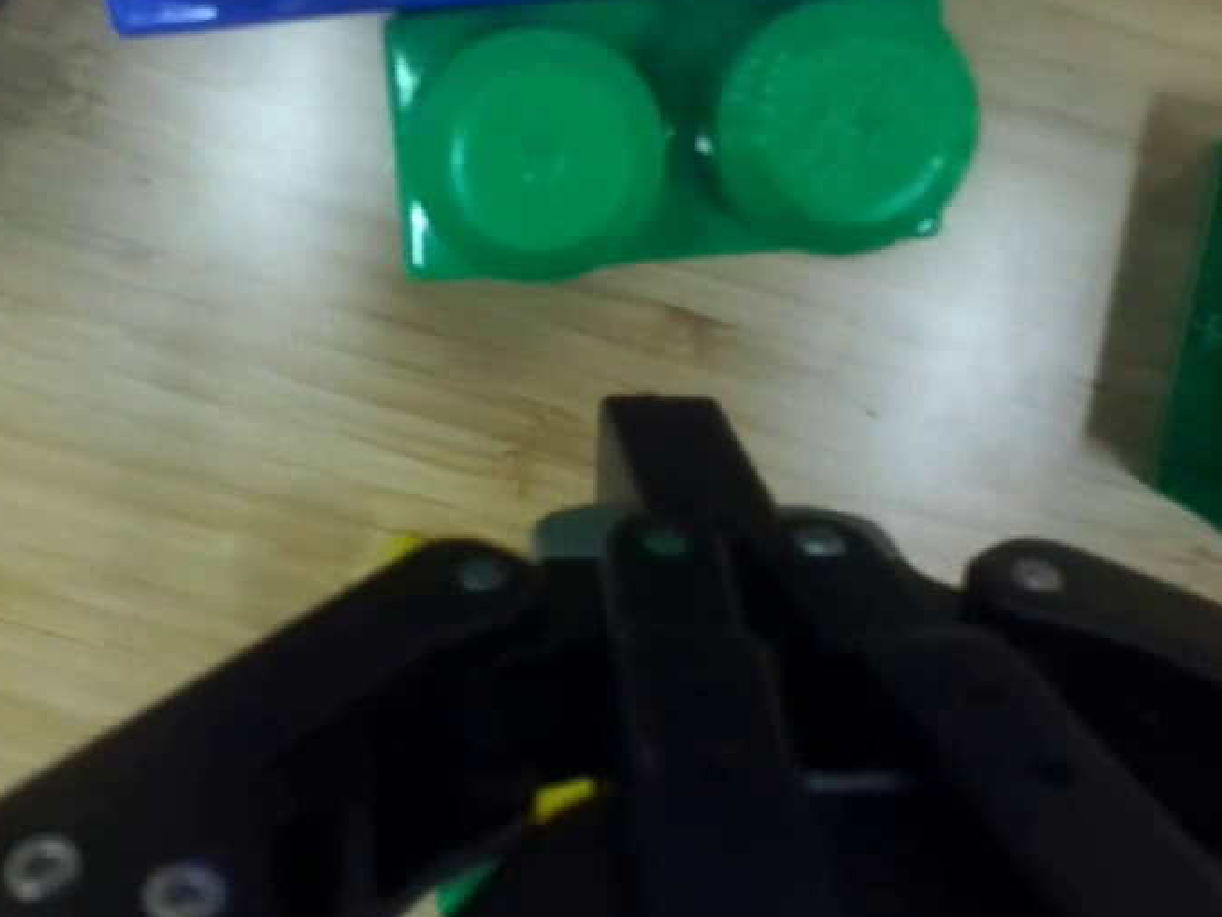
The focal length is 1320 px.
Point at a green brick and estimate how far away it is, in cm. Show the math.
Pixel: (734, 117)
Edges: (398, 155), (974, 101)
Span in the image = √((974 − 398)² + (155 − 101)²) = 579 px
True span ≈ 5.6 cm
Depth = focal length × true span / span in the image = 1320 × 5.6 / 579 = 12.8 cm
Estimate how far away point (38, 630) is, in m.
0.25
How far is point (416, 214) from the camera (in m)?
0.14
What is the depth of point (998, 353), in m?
0.23
